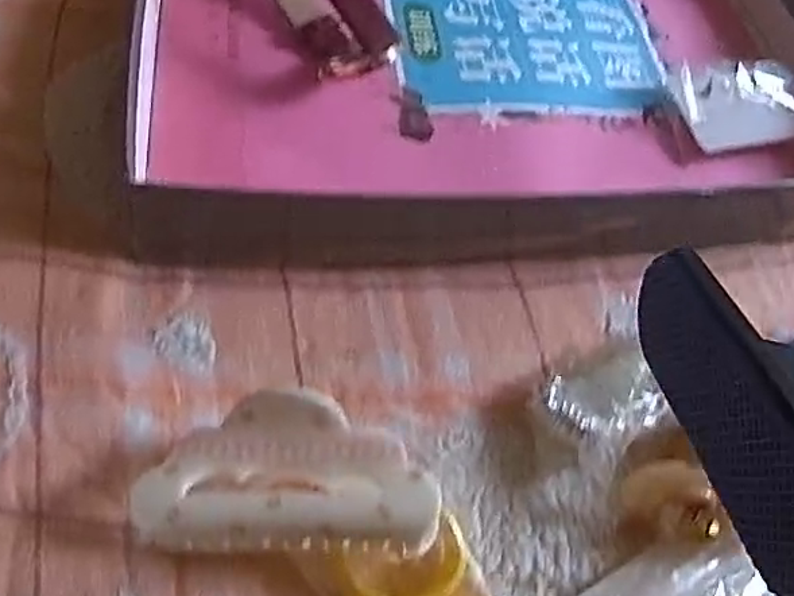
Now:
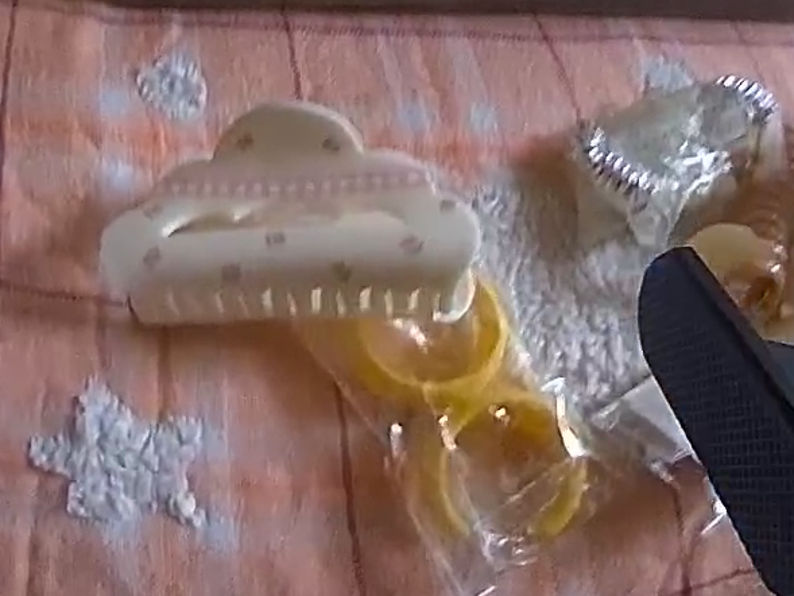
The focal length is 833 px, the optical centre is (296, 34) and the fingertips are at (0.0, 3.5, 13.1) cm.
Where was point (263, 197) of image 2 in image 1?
[263, 457]
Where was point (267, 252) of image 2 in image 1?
[267, 513]
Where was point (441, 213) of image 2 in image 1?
[410, 483]
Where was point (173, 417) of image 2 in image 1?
out of view
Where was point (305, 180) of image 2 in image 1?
[299, 445]
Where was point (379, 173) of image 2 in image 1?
[361, 444]
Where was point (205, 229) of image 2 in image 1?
[216, 490]
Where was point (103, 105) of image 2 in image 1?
[125, 362]
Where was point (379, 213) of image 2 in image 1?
[360, 478]
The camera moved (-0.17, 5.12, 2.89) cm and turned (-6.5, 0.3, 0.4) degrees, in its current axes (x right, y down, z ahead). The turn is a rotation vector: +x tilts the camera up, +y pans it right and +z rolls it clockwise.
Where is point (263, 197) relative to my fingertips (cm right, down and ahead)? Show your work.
In image 1: (263, 457)
Lens distortion: too large to triangulate
Depth ≈ 17.1 cm
Right of the camera = (x - centre x) × depth / focal length = (263 - 296) × 17.1 / 833 = -0.7 cm
Down from the camera = (y - centre y) × depth / focal length = (197 - 34) × 17.1 / 833 = 3.3 cm
Offset = (right, down, depth) - fingertips = (-0.7, 3.3, 17.1) - (0.0, 3.5, 13.1) = (-0.7, -0.2, 4.0) cm
Between the fingers? no
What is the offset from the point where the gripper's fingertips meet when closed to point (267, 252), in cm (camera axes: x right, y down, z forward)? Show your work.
In image 1: (267, 513)
Lens distortion: too large to triangulate
Depth ≈ 15.8 cm
Right of the camera = (x - centre x) × depth / focal length = (267 - 296) × 15.8 / 833 = -0.6 cm
Down from the camera = (y - centre y) × depth / focal length = (252 - 34) × 15.8 / 833 = 4.1 cm
Offset = (right, down, depth) - fingertips = (-0.6, 4.1, 15.8) - (0.0, 3.5, 13.1) = (-0.6, 0.6, 2.7) cm
Between the fingers? no
